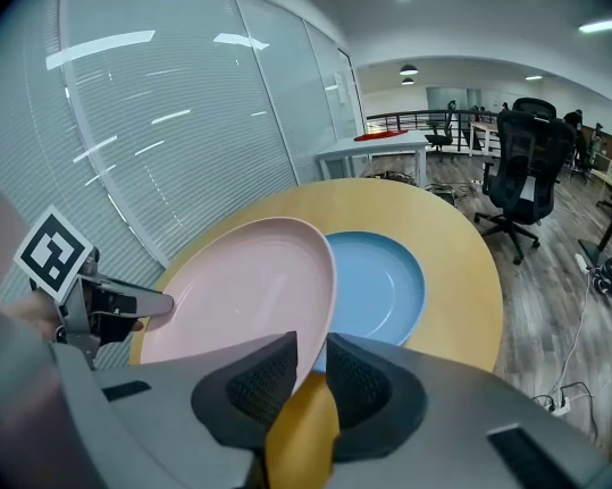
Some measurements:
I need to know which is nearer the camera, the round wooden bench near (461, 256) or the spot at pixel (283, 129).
the round wooden bench near (461, 256)
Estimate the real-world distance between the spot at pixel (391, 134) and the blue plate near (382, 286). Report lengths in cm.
199.6 cm
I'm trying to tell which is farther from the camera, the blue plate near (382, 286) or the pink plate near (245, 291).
the blue plate
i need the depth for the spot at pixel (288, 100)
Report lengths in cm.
120.2 cm
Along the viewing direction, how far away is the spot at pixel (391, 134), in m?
1.575 m
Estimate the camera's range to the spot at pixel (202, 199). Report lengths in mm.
781 mm
